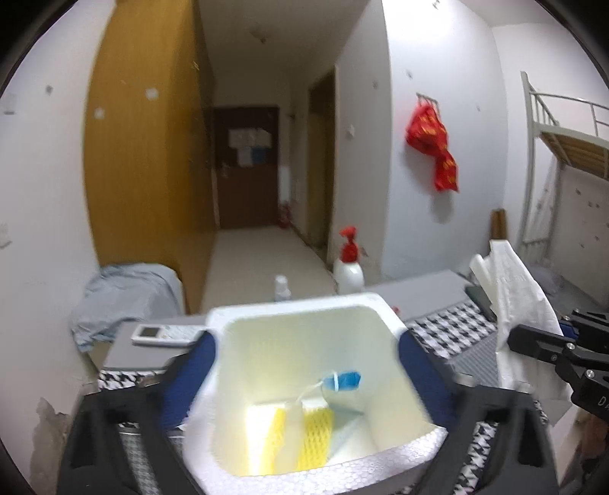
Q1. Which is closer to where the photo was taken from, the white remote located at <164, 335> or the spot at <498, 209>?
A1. The white remote located at <164, 335>, by the look of it.

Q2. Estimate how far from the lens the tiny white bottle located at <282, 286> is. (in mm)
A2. About 351 millimeters from the camera.

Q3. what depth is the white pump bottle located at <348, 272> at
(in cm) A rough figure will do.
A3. 35 centimeters.

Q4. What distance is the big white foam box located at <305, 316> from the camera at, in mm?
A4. It's roughly 219 millimeters from the lens.

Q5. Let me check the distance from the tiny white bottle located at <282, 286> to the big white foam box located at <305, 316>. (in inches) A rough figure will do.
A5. It comes to 5 inches.

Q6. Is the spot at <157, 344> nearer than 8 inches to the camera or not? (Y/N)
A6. N

